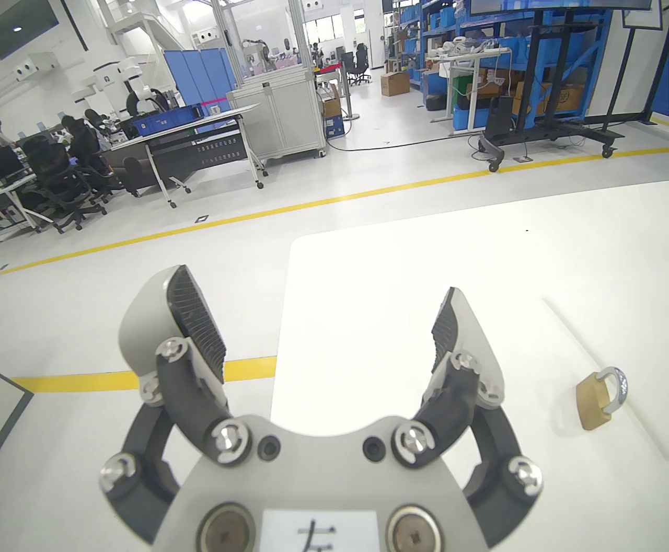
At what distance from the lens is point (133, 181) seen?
10.046 ft

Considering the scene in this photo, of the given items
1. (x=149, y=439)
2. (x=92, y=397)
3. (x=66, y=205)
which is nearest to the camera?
(x=149, y=439)

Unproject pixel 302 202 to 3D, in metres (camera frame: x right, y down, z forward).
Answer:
(-0.201, -0.649, 2.186)

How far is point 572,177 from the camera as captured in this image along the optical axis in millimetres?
1661

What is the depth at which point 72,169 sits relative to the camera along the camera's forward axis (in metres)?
2.87

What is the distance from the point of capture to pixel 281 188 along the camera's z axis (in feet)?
8.13

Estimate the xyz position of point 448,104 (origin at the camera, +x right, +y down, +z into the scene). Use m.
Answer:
(1.505, -2.117, 2.966)

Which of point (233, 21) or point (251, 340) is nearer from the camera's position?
point (251, 340)

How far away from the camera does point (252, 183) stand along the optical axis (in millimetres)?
2739

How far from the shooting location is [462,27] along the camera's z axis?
280.7 cm

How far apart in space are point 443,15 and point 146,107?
162.74 inches

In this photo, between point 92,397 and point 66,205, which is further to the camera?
point 66,205

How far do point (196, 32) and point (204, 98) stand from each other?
5.066ft

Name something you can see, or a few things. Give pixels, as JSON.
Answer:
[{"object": "padlock", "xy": [598, 398]}]

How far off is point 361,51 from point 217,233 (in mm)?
5934

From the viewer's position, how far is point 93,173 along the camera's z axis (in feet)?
10.56

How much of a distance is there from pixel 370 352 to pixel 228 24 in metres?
3.42

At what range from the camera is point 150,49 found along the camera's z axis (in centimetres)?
520.3
